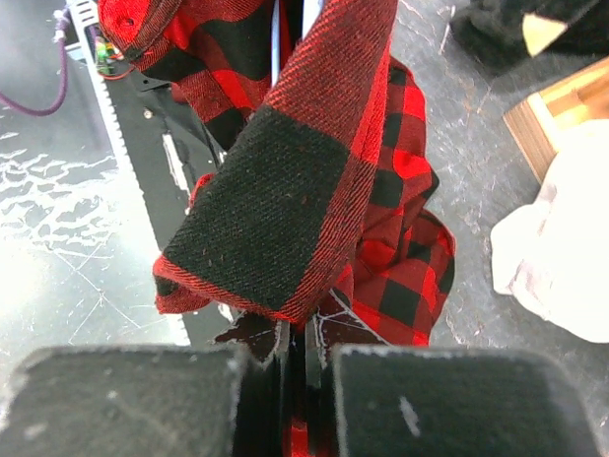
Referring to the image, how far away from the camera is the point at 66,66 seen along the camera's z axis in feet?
1.542

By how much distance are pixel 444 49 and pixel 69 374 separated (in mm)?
546

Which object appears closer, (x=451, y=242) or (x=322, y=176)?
(x=322, y=176)

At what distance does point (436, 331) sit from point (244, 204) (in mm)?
418

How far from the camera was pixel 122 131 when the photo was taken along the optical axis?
461 millimetres

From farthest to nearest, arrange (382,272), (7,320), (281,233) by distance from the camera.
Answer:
(7,320)
(382,272)
(281,233)

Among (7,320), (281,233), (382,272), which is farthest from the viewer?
(7,320)

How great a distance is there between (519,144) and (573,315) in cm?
25.8

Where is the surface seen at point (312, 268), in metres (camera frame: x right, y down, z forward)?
(0.002, 0.010, 0.092)

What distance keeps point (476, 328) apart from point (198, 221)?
44.4cm

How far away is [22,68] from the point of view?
469mm

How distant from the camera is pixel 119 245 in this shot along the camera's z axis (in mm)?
445

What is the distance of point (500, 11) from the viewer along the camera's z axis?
403 mm

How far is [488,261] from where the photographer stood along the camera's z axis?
0.455 meters

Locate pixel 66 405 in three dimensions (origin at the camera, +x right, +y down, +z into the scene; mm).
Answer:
(-20, 15, 31)

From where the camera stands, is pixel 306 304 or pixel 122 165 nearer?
pixel 306 304

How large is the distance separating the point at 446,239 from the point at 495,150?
0.436ft

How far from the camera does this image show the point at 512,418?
0.101ft

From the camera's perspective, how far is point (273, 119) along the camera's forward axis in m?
0.078

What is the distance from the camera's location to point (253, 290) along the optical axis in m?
0.088

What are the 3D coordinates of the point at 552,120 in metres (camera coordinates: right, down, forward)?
(0.271, -0.118, 0.418)

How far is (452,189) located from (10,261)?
1.729 ft
